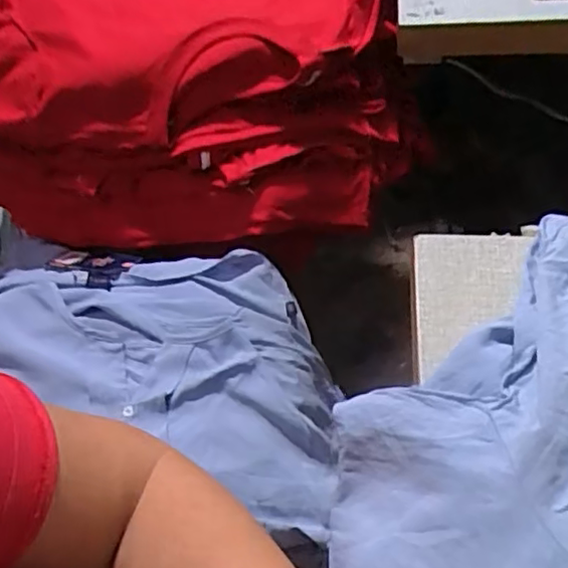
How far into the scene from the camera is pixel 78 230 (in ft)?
2.624

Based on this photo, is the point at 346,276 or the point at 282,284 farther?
the point at 346,276

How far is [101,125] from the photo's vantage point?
712mm

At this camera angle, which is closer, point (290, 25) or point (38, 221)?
point (290, 25)

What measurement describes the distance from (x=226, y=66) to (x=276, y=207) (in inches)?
6.31

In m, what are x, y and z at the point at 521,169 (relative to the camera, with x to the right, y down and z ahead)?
(0.515, -0.248, 1.387)

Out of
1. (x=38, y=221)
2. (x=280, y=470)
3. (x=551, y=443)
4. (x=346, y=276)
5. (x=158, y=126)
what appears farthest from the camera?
(x=346, y=276)

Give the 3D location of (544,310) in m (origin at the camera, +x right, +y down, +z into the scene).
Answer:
(0.159, 0.016, 0.389)

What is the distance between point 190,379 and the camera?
653 mm

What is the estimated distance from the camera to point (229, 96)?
0.717 meters

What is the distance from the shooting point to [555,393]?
32.6 centimetres

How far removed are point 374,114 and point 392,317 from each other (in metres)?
0.541

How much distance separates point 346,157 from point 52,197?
1.176 feet

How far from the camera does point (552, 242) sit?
42.9 centimetres

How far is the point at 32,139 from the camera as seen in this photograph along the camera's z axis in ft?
2.483

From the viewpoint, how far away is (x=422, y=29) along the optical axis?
0.659 metres

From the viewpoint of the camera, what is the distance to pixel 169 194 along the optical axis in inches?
29.68

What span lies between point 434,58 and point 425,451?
49.0 centimetres

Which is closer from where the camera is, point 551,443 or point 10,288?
point 551,443

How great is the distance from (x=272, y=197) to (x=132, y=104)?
17.9 centimetres

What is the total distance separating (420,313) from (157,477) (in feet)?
0.641

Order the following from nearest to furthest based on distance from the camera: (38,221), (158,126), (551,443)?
(551,443), (158,126), (38,221)

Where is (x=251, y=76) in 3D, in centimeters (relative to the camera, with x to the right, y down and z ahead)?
(-3.5, -22.7, 70.6)
